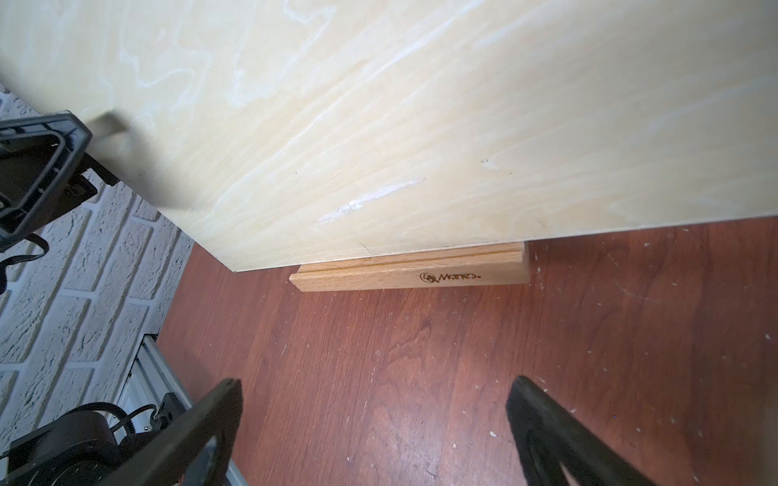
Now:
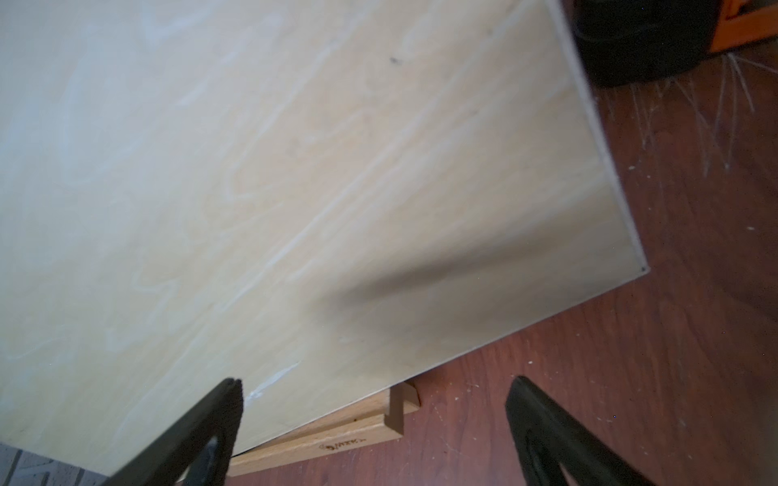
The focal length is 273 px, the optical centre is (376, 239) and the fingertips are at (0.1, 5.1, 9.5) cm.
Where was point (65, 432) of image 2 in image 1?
[174, 187]
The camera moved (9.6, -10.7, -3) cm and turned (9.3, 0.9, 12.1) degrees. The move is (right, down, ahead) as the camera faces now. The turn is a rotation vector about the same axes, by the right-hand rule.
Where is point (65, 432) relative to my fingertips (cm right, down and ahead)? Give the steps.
Same point in image 1: (174, 187)
Lens distortion: small, but non-square pixels can throw off triangulation
Depth ≈ 19.5 cm
Right of the camera ≈ -22.3 cm
Down from the camera ≈ 13.0 cm
Offset = (right, down, depth) − fingertips = (-22.3, 13.0, 19.5) − (0.1, 5.1, 9.5) = (-22.4, 7.9, 10.0) cm
Between the fingers? no
